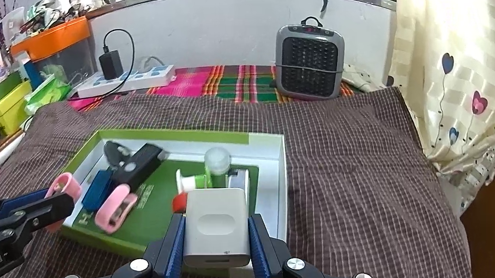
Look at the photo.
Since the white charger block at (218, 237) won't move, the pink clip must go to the right in the image to meet it.
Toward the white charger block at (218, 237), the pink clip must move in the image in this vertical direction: down.
